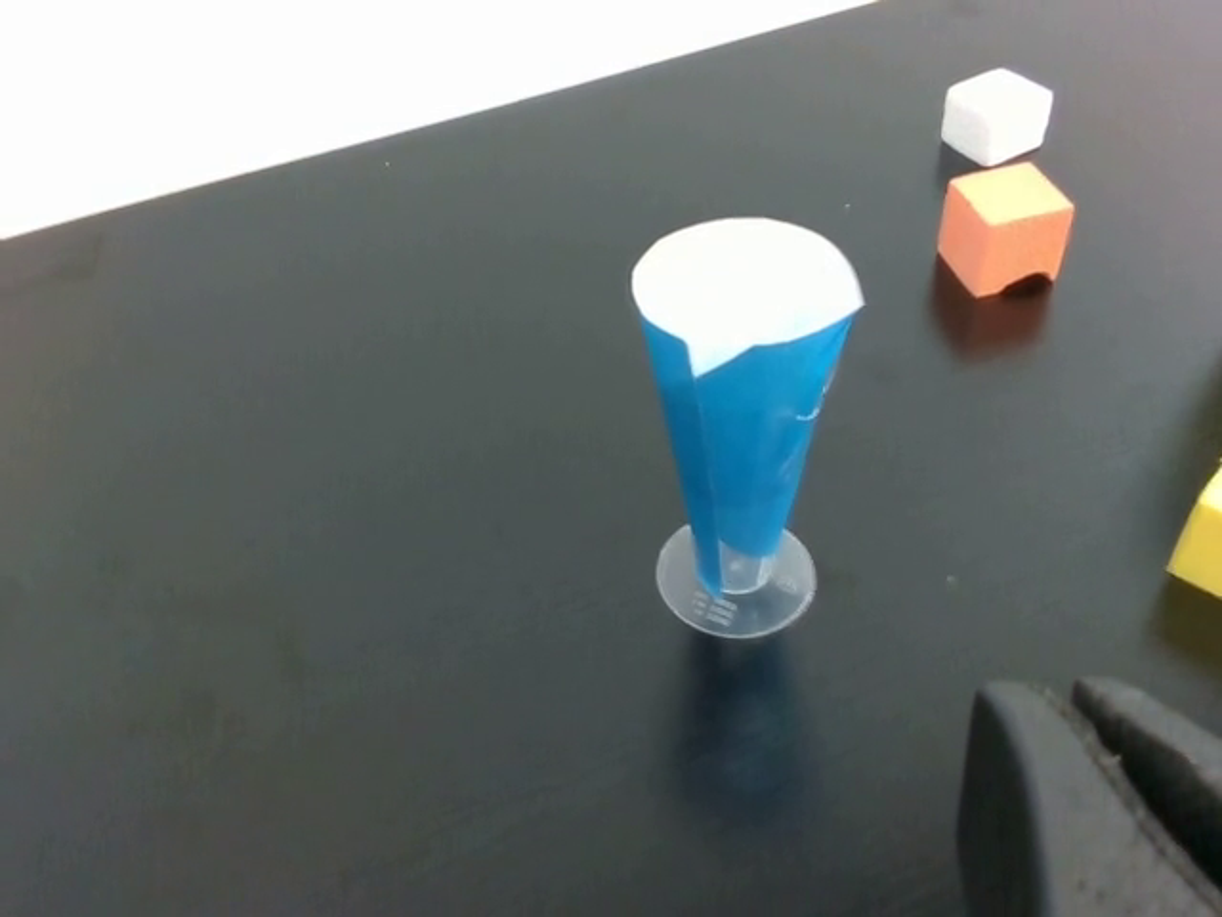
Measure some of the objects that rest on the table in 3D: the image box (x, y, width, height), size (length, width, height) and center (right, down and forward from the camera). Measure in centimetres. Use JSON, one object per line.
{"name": "blue cup", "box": [632, 218, 231, 378], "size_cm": [5.7, 5.4, 13.0], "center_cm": [3.8, -0.1, 34.9]}

